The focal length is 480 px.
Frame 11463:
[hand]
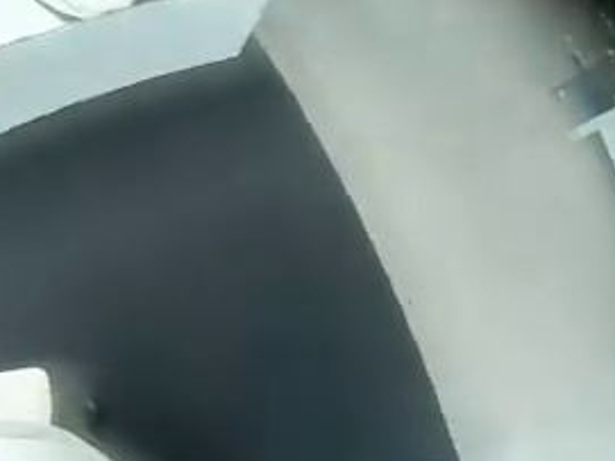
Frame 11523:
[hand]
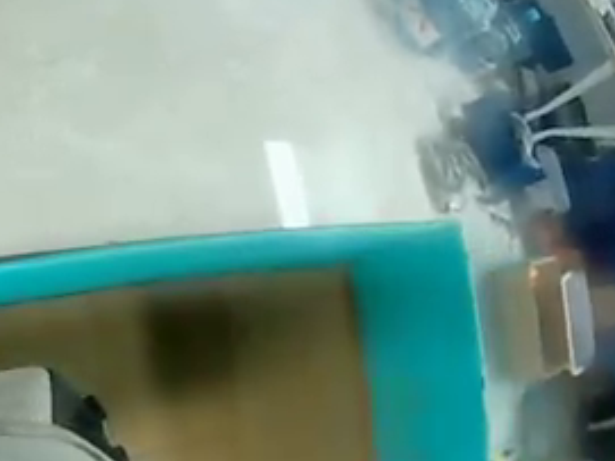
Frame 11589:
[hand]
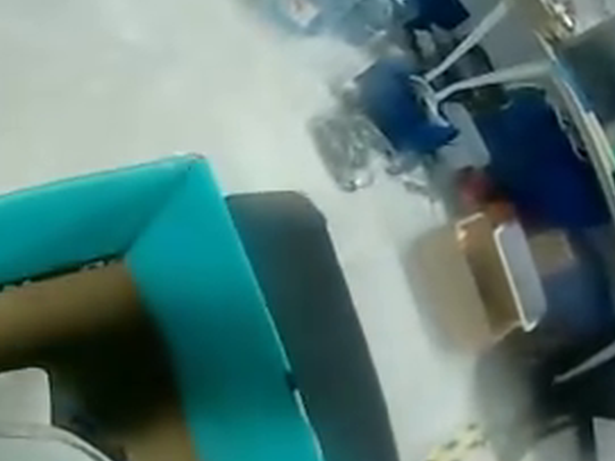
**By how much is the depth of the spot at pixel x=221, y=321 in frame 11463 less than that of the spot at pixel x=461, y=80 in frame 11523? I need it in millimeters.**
1755 millimeters

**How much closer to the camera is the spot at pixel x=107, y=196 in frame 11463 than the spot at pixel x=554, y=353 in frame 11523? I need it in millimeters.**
1497 millimeters

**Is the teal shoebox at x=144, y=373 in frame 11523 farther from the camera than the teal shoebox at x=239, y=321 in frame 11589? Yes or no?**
yes

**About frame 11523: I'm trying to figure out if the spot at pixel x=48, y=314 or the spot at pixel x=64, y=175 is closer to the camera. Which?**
the spot at pixel x=48, y=314

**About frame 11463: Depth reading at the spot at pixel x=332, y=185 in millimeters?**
392 millimeters

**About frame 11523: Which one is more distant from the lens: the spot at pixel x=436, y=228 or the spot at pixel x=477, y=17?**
the spot at pixel x=477, y=17

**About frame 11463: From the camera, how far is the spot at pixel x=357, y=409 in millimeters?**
343 millimeters

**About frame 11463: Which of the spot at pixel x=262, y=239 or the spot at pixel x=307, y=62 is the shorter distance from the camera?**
the spot at pixel x=262, y=239

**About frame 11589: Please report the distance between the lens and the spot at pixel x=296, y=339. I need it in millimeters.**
423 millimeters

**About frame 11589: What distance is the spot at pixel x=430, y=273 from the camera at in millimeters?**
1816 millimeters

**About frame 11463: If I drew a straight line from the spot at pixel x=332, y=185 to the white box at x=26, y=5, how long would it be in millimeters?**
301 millimeters

